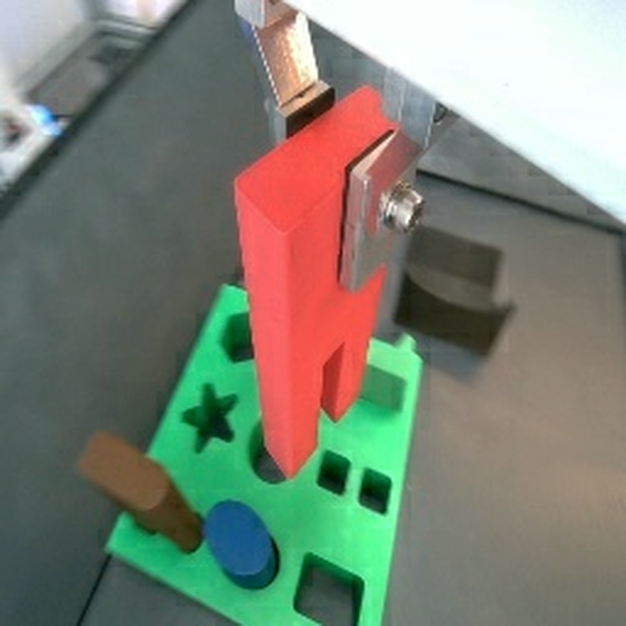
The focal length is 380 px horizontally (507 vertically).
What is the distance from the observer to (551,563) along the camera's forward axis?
359 millimetres

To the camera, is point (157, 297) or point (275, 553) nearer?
point (275, 553)

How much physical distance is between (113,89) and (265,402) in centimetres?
36.9

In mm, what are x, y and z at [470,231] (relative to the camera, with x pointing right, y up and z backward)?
(240, 92, -554)

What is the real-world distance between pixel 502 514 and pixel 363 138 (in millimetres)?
359

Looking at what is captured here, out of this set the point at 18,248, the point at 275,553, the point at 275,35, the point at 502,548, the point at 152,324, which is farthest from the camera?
the point at 152,324

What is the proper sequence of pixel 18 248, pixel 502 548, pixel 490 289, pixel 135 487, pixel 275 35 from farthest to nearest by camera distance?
pixel 490 289 → pixel 502 548 → pixel 18 248 → pixel 135 487 → pixel 275 35

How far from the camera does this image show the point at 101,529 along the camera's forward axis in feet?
1.178

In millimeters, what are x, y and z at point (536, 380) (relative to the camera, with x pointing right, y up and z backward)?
(271, -57, -446)

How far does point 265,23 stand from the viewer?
0.117 metres

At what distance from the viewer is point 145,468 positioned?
24.9cm

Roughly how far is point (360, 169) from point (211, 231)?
0.399m

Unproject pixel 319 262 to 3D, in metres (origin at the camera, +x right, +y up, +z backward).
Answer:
(0.005, 0.014, -0.136)

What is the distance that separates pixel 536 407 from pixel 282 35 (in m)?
0.434

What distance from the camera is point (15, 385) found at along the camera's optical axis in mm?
322

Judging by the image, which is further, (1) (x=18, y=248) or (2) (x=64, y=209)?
(2) (x=64, y=209)

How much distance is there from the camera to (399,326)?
0.481m

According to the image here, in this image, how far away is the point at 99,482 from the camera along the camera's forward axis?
0.807ft

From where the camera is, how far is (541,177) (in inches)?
22.06

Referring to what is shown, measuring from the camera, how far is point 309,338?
6.33 inches

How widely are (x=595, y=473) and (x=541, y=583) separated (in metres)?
0.114

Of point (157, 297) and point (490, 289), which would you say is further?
point (490, 289)

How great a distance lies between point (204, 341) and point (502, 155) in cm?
47.8
